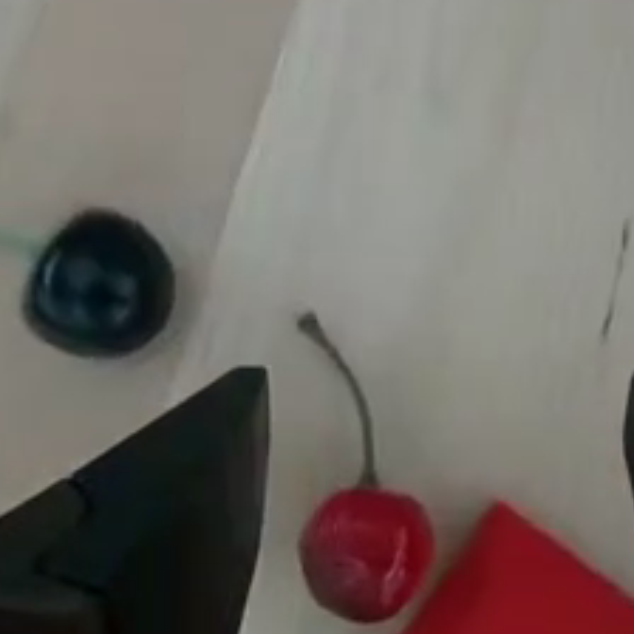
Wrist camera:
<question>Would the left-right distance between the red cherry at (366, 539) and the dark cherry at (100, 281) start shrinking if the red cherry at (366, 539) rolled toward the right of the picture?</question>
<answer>no</answer>
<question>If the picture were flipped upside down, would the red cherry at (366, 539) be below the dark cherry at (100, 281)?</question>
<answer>no</answer>
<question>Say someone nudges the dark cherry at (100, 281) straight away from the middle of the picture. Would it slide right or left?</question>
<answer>left</answer>
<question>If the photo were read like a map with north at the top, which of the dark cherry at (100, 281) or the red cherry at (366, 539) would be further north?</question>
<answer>the dark cherry</answer>
